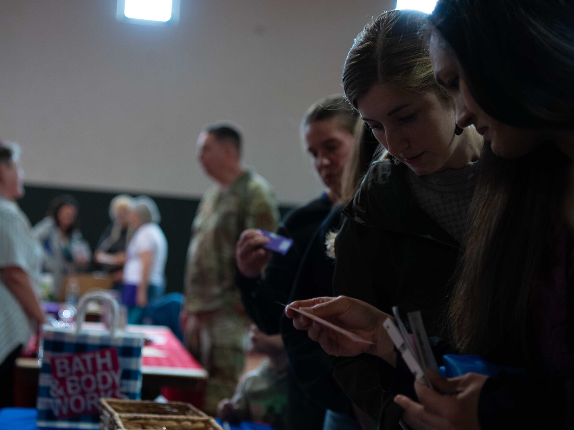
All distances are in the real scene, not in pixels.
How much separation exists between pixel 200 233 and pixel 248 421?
1.76 meters

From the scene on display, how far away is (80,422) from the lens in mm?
1592

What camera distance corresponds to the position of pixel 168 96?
24.4 feet

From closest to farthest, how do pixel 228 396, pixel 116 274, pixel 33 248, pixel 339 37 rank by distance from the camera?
pixel 339 37, pixel 33 248, pixel 228 396, pixel 116 274

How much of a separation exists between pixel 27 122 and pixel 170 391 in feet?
18.1

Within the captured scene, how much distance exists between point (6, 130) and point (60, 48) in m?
1.06

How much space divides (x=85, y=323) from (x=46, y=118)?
15.0 ft

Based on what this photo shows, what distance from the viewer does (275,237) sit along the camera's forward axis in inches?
64.2

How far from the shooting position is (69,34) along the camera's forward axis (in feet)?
23.4

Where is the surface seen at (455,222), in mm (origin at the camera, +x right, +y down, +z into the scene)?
(269, 13, 1096)

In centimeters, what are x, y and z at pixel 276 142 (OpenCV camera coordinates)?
(-12, -81, 756)

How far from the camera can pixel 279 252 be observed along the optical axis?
64.6 inches

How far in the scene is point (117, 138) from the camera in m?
7.40

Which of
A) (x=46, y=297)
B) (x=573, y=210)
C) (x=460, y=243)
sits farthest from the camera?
(x=46, y=297)

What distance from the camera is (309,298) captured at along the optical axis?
1367 millimetres

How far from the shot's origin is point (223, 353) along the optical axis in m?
3.23

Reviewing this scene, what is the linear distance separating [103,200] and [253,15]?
2.65 m

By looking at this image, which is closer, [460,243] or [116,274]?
[460,243]

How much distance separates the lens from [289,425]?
5.65ft

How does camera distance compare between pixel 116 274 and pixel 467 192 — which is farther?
pixel 116 274

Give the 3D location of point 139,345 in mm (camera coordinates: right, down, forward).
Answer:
(-373, 331, 1661)

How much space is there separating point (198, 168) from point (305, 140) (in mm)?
5790

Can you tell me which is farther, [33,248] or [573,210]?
[33,248]
